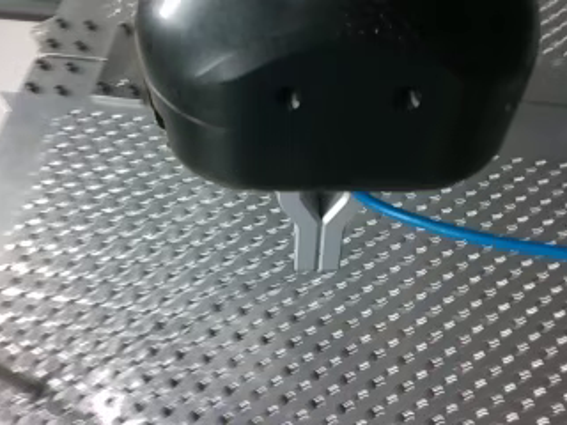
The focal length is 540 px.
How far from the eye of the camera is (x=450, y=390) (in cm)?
37.1

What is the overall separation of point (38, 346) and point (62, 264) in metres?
0.07

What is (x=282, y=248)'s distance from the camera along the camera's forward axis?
43.0cm

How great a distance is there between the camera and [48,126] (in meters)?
0.50

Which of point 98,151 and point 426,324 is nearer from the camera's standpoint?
point 426,324

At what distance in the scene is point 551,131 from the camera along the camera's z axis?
1.595ft

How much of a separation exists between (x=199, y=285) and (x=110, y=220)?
0.10 meters

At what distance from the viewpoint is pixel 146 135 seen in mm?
491

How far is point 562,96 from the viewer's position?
508mm

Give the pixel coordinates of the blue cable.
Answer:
(502, 239)

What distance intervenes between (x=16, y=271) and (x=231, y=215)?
174mm

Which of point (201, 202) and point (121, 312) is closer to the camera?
point (121, 312)

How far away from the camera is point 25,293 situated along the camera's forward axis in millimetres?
415

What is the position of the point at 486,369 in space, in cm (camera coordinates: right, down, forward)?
(14.3, 11.1, 37.9)

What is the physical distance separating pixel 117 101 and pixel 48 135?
69 millimetres

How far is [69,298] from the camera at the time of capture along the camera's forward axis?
41.1 centimetres

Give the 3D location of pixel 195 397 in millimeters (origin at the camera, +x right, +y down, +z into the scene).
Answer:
(-61, 129, 372)

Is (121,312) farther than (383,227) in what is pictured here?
No
